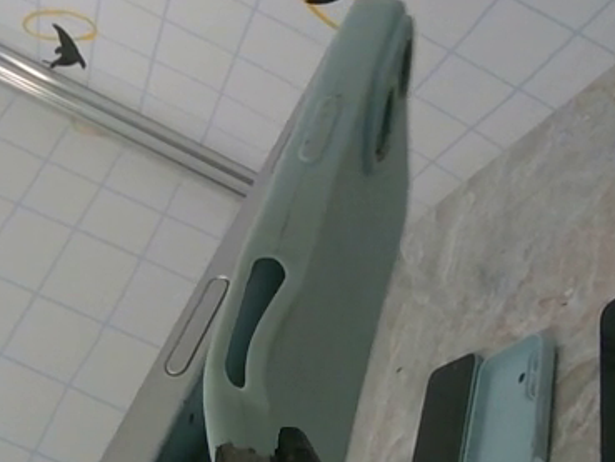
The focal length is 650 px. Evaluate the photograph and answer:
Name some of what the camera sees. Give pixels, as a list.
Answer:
- phone case (332, 244)

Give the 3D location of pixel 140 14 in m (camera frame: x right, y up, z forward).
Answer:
(-0.179, 0.233, 0.685)

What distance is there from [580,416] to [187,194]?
57.7cm

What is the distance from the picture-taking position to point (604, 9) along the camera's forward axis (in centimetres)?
52.9

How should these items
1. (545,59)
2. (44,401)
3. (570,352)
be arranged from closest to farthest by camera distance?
(570,352)
(545,59)
(44,401)

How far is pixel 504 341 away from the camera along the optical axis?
1.652 feet

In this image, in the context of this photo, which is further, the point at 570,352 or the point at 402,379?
the point at 402,379

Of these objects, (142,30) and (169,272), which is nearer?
(142,30)

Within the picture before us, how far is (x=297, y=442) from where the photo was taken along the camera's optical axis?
0.283 ft

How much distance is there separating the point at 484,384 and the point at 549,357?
7.1cm

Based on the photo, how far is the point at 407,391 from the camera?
616 mm

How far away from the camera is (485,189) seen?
26.18 inches

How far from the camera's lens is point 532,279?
508 millimetres

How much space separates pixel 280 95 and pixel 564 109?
29.2 centimetres

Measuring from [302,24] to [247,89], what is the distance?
0.13 m

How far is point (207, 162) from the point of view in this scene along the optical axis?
84.5 centimetres

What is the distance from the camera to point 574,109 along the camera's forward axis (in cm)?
57.6

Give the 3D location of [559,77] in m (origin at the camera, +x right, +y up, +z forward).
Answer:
(0.221, 0.136, 0.596)
